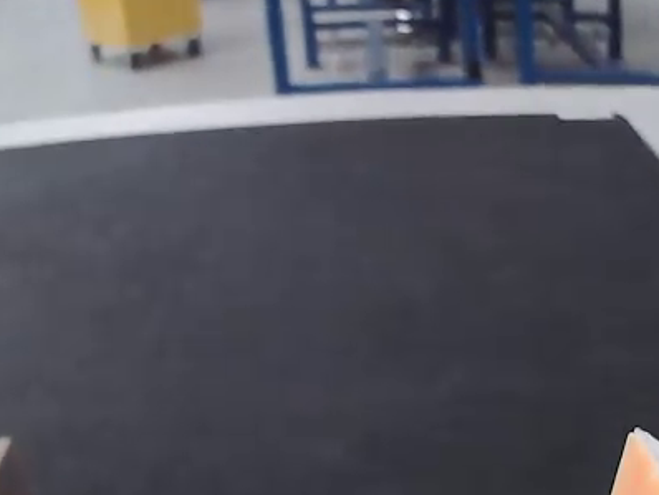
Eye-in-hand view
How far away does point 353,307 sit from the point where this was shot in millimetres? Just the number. 580
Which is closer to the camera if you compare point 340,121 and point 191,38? point 340,121
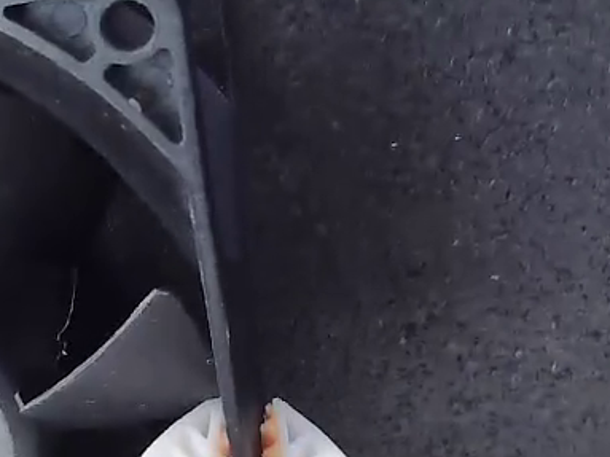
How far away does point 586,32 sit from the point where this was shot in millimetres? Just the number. 102
